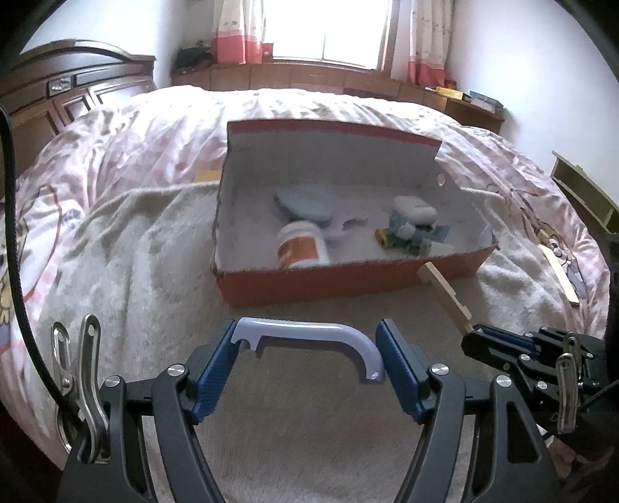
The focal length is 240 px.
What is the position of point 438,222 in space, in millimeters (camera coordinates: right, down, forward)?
(173, -51, 285)

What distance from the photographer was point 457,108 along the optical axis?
1689 mm

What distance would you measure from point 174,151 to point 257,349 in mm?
386

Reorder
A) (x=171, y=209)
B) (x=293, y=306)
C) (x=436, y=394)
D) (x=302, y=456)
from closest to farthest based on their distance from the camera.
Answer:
(x=436, y=394) < (x=302, y=456) < (x=293, y=306) < (x=171, y=209)

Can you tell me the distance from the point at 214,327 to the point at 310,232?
0.353 feet

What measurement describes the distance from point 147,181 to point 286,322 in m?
0.325

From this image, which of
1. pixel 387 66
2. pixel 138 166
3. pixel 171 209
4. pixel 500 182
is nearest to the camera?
pixel 171 209

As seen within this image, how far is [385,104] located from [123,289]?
57.04 inches

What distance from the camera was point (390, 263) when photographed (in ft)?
0.553

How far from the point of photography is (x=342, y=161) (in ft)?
0.913

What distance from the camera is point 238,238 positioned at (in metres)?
0.229

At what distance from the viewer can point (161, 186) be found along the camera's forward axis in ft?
0.954

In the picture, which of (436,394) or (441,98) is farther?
(441,98)

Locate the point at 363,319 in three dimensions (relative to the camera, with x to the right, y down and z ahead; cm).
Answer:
(4.5, 4.9, 19.2)

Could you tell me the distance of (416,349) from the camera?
0.087 metres

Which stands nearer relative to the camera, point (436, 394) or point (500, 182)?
point (436, 394)

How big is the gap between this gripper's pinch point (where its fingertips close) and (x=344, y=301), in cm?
7.6

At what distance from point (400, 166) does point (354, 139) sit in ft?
0.272

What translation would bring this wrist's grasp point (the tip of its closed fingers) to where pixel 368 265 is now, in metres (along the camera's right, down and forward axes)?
(0.042, -0.031, 0.035)

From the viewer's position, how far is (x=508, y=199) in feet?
1.156

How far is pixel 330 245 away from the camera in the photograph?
0.233 m

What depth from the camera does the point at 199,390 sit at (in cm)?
6.5

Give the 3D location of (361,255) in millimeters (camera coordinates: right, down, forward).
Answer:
(51, -5, 231)

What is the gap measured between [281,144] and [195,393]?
0.253 meters

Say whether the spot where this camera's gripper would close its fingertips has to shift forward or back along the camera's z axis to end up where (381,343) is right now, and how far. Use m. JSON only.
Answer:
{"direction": "back", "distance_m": 0.025}

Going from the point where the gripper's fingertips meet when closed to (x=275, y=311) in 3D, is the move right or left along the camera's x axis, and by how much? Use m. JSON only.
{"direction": "left", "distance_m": 0.028}

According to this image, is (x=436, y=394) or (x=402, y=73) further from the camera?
(x=402, y=73)
